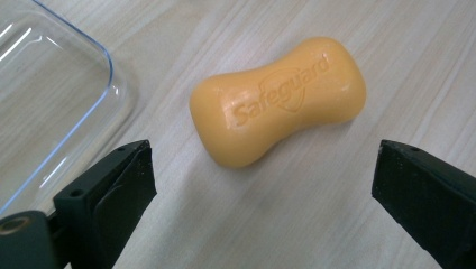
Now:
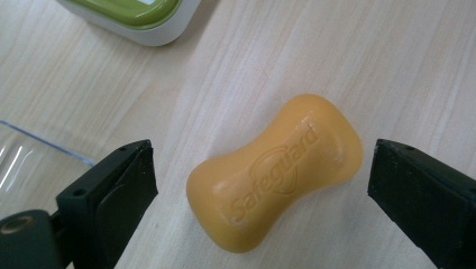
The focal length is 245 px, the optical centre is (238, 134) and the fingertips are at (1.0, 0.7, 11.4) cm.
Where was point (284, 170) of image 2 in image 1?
[292, 89]
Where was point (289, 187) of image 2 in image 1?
[294, 106]
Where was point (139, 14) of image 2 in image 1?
out of view
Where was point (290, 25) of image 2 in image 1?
out of view
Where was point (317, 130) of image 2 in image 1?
[330, 61]
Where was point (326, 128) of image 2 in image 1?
[338, 61]
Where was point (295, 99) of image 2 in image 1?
[313, 38]
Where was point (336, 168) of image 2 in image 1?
[341, 99]
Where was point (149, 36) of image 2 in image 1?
out of view
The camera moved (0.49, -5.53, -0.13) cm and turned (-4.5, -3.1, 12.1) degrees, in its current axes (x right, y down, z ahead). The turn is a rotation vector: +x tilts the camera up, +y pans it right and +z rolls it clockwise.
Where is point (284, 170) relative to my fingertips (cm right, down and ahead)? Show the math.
Same point in image 1: (292, 89)
Lens distortion: small
Corrected for the turn = (292, 89) rotated by (4.5, 3.1, -12.1) degrees = (294, 56)
Parallax in y = 56 − 170 = -114 px
Pixels from centre = 56 − 134 = -78 px
Depth = (focal length × move down − pixels from centre × move ahead) / parallax = (245 × (-5.53) − (-78) × (-0.13)) / (-114) = (-1354.85 − 10.14) / (-114) = -1364.99 / (-114) = 12.0 cm
Right of the camera = (x − centre x) × depth / focal length = (284 − 238) × 12.0 / 245 = 2.3 cm
Down from the camera = (y − centre y) × depth / focal length = (170 − 134) × 12.0 / 245 = 1.8 cm
From the fingertips = (right, down, depth) − fingertips = (2.3, 1.8, 12.0) − (1.0, 0.7, 11.4) = (1.3, 1.1, 0.6) cm
Is that point where the fingertips would close? maybe
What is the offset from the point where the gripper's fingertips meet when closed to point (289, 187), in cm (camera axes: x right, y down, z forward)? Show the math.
Same point in image 1: (294, 106)
Lens distortion: small
Corrected for the turn = (294, 106) rotated by (4.5, 3.1, -12.1) degrees = (300, 73)
Parallax in y = 73 − 187 = -114 px
Pixels from centre = 73 − 134 = -61 px
Depth = (focal length × move down − pixels from centre × move ahead) / parallax = (245 × (-5.53) − (-61) × (-0.13)) / (-114) = (-1354.85 − 7.93) / (-114) = -1362.78 / (-114) = 12.0 cm
Right of the camera = (x − centre x) × depth / focal length = (289 − 238) × 12.0 / 245 = 2.5 cm
Down from the camera = (y − centre y) × depth / focal length = (187 − 134) × 12.0 / 245 = 2.6 cm
From the fingertips = (right, down, depth) − fingertips = (2.5, 2.6, 12.0) − (1.0, 0.7, 11.4) = (1.5, 1.9, 0.6) cm
Is that point where the fingertips would close? no
